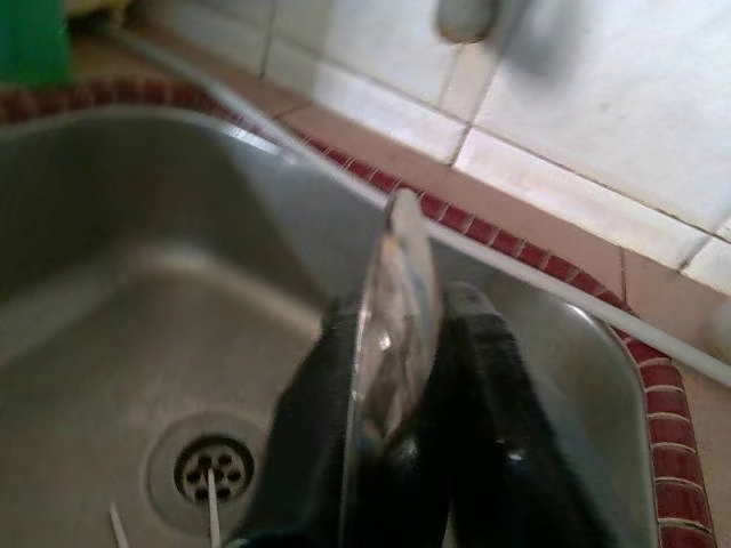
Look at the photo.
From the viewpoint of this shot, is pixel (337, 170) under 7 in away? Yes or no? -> no
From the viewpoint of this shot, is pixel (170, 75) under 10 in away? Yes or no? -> no
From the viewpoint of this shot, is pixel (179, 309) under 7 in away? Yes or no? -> no
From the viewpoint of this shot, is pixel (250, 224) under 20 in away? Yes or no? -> yes
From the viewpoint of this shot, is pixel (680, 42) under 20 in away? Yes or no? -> yes
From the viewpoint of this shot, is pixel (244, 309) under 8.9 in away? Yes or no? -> no
